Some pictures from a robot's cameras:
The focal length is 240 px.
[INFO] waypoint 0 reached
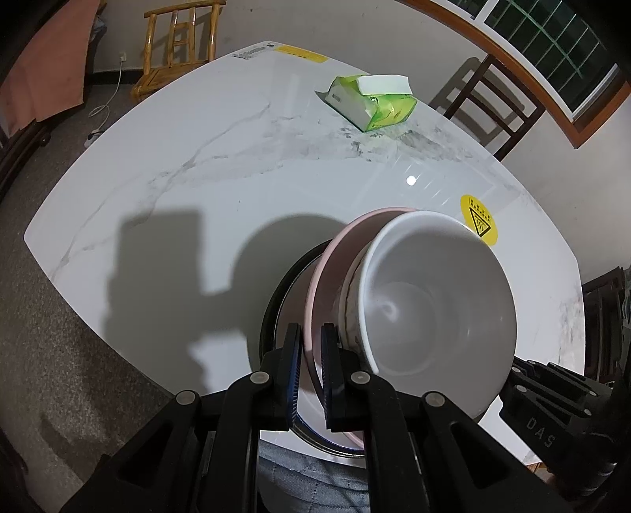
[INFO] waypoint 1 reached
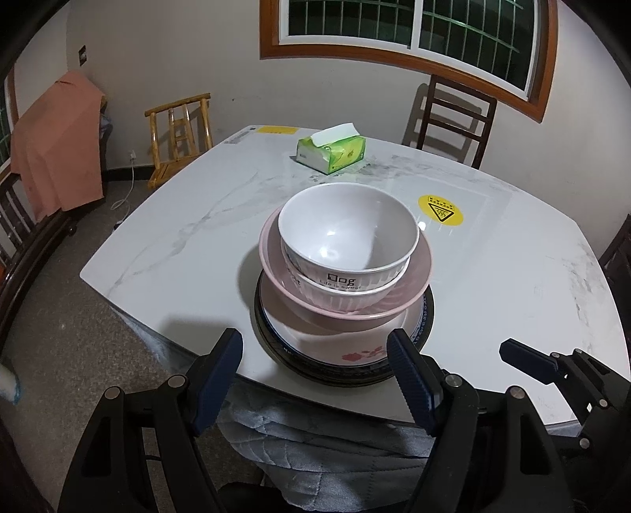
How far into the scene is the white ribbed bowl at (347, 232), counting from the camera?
~24.0 cm
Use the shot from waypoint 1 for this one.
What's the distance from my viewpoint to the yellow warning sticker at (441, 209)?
~41.9 cm
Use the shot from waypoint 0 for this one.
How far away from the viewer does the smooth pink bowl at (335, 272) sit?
~13.7 cm
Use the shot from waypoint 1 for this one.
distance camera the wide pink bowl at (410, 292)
~17.6 cm
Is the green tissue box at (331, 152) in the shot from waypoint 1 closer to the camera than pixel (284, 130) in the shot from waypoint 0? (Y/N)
N
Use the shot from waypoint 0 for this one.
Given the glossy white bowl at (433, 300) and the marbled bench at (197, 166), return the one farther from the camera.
the marbled bench
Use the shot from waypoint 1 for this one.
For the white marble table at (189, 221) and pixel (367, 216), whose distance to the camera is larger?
the white marble table at (189, 221)
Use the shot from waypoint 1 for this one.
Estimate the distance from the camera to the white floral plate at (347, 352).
~21.8 cm
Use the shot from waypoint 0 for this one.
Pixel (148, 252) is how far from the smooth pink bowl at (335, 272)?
~17.9 cm
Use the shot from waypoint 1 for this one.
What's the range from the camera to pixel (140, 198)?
~147.2 cm
